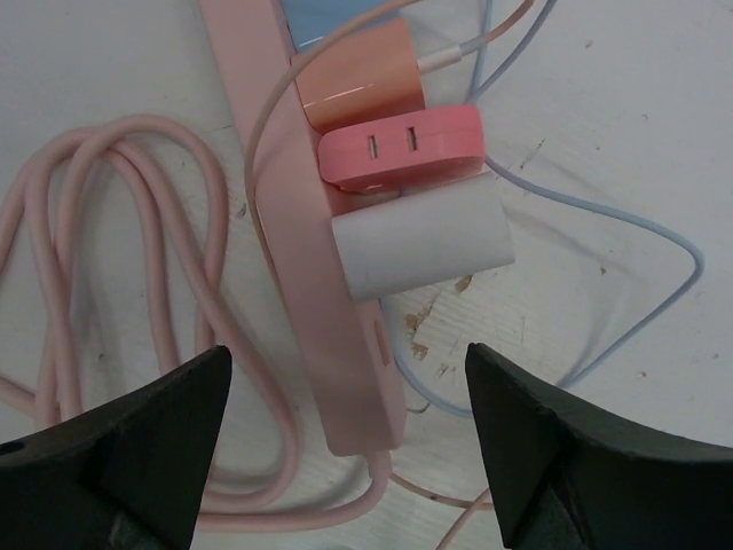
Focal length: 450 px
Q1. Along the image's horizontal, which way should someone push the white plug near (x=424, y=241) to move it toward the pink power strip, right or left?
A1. Left

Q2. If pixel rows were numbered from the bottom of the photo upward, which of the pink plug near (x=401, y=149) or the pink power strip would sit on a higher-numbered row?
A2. The pink plug

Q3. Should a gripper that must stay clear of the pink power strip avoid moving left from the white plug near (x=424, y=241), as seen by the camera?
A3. Yes

